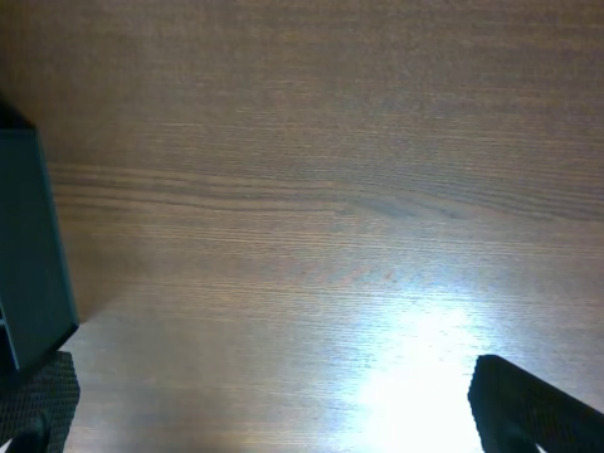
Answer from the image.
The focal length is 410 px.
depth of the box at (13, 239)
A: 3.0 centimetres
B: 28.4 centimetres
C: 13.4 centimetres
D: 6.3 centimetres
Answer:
B
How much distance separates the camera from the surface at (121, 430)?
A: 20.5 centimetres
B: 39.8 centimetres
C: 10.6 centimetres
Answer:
B
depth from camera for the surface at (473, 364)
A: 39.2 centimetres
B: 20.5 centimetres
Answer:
A
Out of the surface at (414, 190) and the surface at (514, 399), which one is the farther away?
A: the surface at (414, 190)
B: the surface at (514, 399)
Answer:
A
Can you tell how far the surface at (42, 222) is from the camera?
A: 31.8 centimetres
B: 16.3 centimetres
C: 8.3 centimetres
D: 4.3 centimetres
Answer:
A
